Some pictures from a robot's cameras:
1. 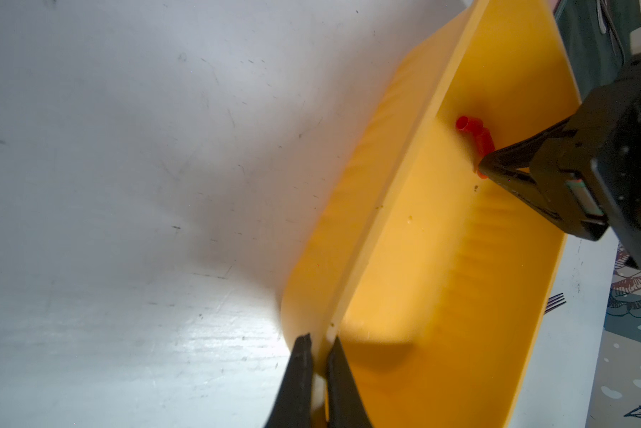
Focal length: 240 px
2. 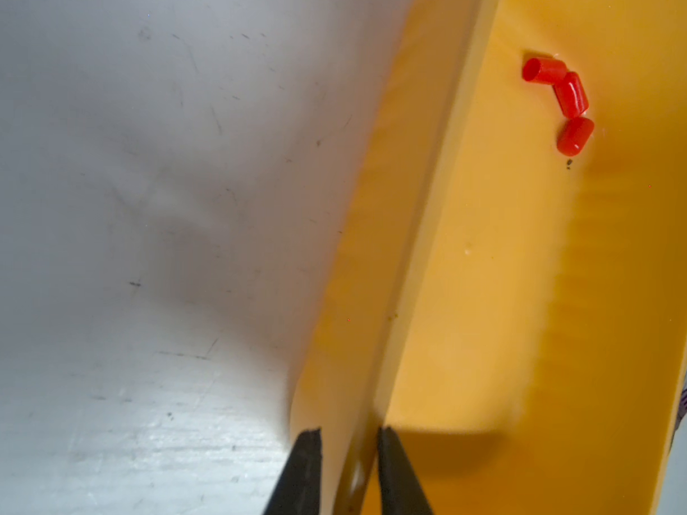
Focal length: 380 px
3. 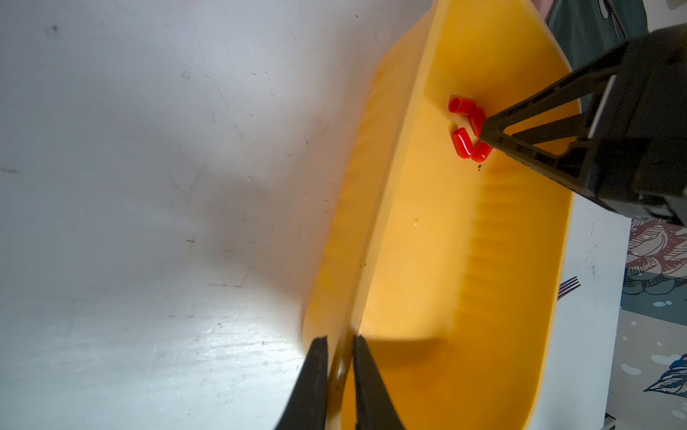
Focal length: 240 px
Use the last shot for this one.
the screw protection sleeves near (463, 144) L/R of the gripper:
right
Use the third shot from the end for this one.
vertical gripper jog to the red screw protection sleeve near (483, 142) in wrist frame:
4.4 centimeters up
